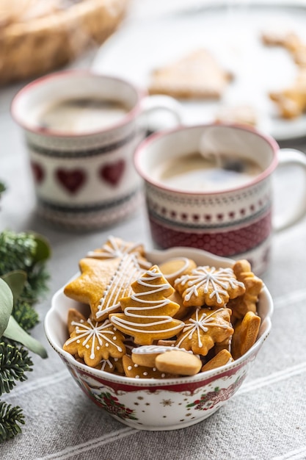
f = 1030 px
Who's closer to the camera, the ceramic bowl of cookies located at x=159, y=331 or the gingerbread cookie located at x=191, y=77? ceramic bowl of cookies
Can you tell how far the white bowl with red pattern located at x=150, y=391 is from the camera? [cm] Digits only. 61.4
Give me the depth of the snowflake shaped cookie located at x=209, y=286. [cm] Digits only. 64.5
What is the depth value of point x=98, y=349? [cm] Digits only. 63.2
